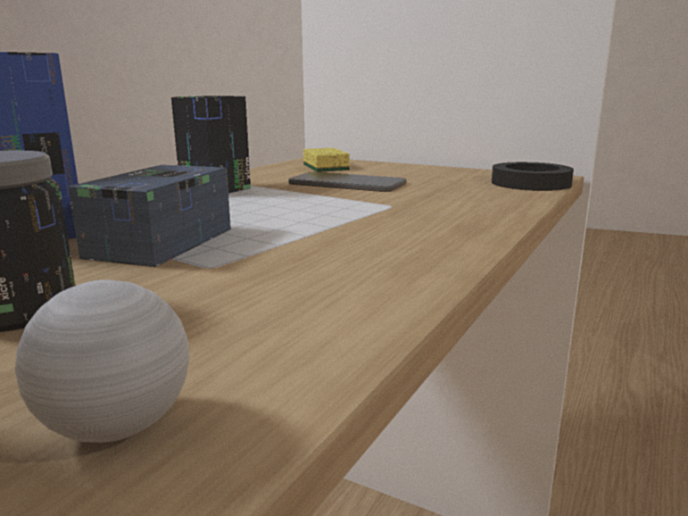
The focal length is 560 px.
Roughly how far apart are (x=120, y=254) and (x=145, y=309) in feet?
0.862

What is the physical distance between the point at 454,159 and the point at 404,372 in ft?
2.394

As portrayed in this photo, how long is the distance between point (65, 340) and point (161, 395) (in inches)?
1.65

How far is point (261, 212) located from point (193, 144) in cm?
15.5

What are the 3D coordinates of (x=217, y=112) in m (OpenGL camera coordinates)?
(-0.160, 0.184, -0.711)

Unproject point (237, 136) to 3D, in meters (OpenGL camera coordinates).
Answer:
(-0.141, 0.161, -0.748)

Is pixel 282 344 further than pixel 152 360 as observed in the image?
Yes

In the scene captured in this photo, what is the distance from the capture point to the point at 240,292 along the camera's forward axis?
0.404m

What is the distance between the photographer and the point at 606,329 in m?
2.079

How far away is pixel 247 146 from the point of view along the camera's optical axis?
767mm

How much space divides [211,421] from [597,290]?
2506 mm

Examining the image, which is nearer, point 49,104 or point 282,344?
point 282,344

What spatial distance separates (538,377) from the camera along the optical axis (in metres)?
1.008

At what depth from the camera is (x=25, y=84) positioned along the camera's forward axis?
1.603ft

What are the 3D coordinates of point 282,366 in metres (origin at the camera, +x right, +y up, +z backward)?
(-0.033, -0.058, -0.300)

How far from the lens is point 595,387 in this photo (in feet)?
5.542

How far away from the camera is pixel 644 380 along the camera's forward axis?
1727mm

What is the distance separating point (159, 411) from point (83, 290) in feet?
0.186

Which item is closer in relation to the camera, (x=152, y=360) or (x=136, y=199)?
(x=152, y=360)

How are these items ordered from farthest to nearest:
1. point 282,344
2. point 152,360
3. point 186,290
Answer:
point 186,290, point 282,344, point 152,360

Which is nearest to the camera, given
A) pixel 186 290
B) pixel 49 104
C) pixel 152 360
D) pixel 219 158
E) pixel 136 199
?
pixel 152 360

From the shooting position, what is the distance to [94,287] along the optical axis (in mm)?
224

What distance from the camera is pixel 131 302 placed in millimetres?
223
